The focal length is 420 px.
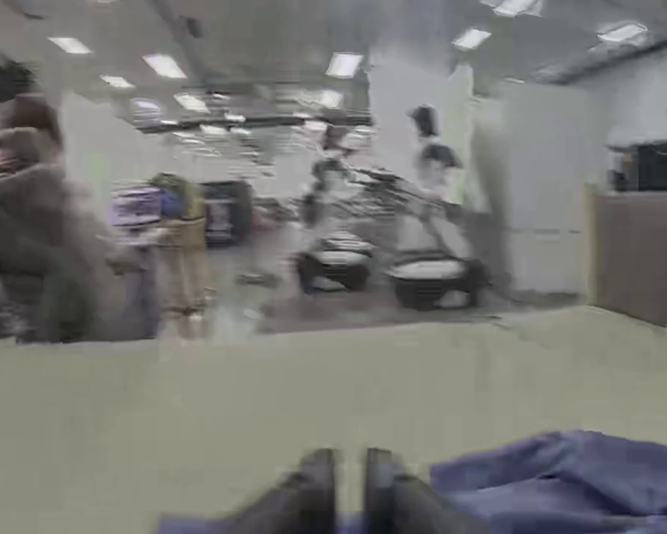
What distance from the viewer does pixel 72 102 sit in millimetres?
5460

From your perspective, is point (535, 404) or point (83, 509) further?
point (535, 404)

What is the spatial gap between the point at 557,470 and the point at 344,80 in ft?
24.796

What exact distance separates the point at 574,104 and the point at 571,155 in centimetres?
43.7

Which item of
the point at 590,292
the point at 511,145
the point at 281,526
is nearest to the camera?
the point at 281,526

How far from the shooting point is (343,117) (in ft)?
23.439

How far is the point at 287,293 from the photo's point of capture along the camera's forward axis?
3904 millimetres

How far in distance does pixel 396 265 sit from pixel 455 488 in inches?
113.96

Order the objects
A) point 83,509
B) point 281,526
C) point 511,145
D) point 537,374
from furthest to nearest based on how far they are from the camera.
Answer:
point 511,145 > point 537,374 > point 83,509 > point 281,526

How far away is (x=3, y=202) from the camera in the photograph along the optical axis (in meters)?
0.835

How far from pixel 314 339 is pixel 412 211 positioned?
2.641 m

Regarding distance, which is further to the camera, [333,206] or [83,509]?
[333,206]

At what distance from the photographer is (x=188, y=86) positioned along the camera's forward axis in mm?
6804

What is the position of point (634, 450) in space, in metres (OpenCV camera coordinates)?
(0.362, 0.221, 0.390)

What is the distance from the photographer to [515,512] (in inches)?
12.82

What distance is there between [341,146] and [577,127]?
7.060ft

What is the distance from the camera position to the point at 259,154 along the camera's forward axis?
23.146ft

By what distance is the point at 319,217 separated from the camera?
158.32 inches

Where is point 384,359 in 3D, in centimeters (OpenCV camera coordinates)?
(10.3, 18.9, 84.1)

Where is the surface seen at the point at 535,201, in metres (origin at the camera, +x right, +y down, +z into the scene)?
(1.593, -0.525, 3.058)

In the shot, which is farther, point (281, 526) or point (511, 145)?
point (511, 145)

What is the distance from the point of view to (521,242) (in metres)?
3.107

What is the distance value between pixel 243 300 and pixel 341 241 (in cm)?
121.7
